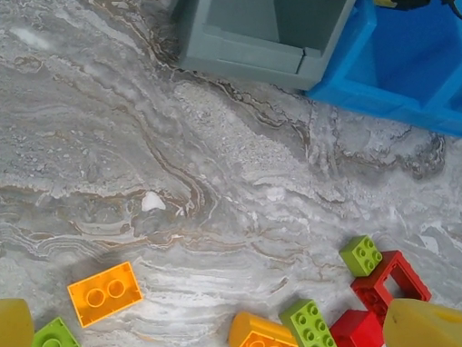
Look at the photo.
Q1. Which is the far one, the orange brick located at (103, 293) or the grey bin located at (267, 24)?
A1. The grey bin is more distant.

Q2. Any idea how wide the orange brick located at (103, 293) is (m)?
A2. The orange brick located at (103, 293): about 0.031 m.

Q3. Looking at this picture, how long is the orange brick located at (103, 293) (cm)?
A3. About 4.7 cm.

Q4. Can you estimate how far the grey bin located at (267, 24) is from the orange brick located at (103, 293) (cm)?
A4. They're about 34.6 cm apart.

